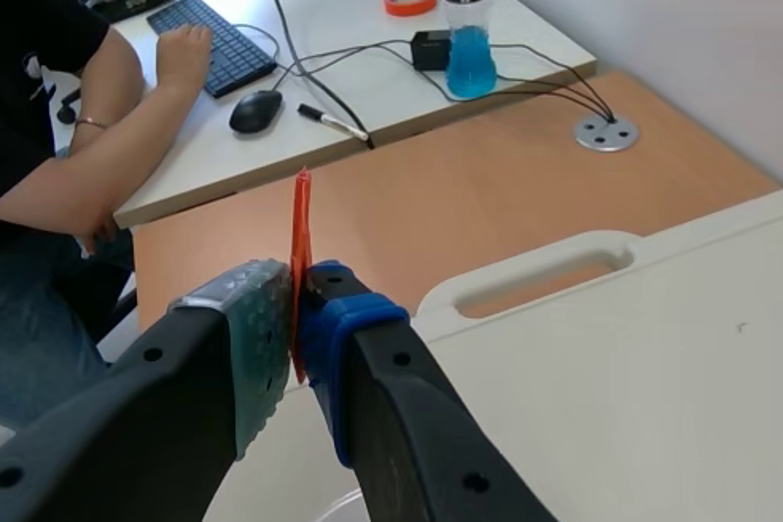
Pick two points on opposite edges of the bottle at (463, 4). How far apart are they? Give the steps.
True size ≈ 5.4 cm
Edge pixels: (446, 5), (489, 4)
Apparent size = sqrt((489 - 446)^2 + (5 - 4)^2) = 43 px
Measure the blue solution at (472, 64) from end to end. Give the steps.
True size ≈ 9.0 cm
Edge pixels: (472, 26), (472, 96)
Apparent size = 96 - 26 = 70 px
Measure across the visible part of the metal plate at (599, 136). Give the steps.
True size ≈ 7.4 cm
Edge pixels: (575, 132), (638, 136)
Apparent size = sqrt((638 - 575)^2 + (136 - 132)^2) = 63 px
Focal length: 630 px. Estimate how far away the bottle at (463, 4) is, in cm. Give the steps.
Depth = focal length * true size / apparent size = 630 * 5.4 / 43 = 79.1 cm
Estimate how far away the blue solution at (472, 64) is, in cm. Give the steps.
Depth = focal length * true size / apparent size = 630 * 9.0 / 70 = 81.0 cm
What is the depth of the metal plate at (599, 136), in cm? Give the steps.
Depth = focal length * true size / apparent size = 630 * 7.4 / 63 = 74.0 cm
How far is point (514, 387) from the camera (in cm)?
29.6
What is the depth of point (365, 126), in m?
0.85
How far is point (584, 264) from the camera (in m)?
0.35
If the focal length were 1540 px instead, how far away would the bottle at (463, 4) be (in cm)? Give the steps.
Depth = focal length * true size / apparent size = 1540 * 5.4 / 43 = 193.4 cm
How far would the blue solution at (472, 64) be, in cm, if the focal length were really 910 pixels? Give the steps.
Depth = focal length * true size / apparent size = 910 * 9.0 / 70 = 117.0 cm
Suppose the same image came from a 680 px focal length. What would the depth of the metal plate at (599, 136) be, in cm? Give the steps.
Depth = focal length * true size / apparent size = 680 * 7.4 / 63 = 79.9 cm
